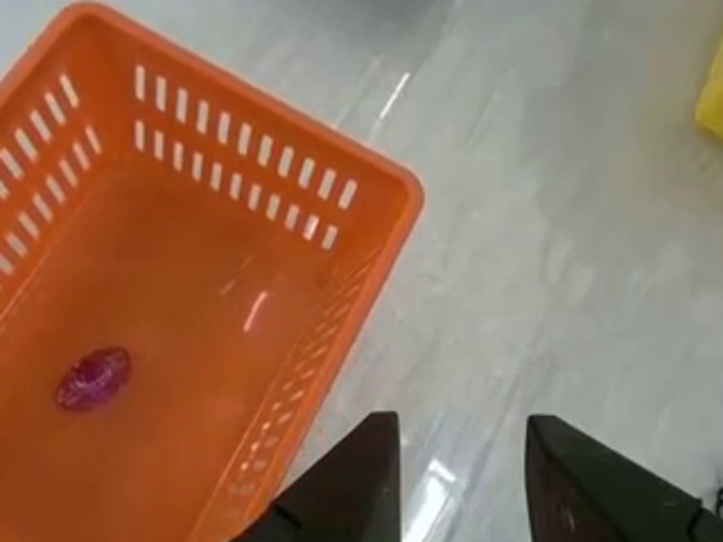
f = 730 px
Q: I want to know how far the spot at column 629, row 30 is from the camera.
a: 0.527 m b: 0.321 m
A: b
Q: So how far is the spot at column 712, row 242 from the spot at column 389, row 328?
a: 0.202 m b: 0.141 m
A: b
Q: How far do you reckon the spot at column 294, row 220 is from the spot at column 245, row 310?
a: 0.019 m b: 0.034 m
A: b
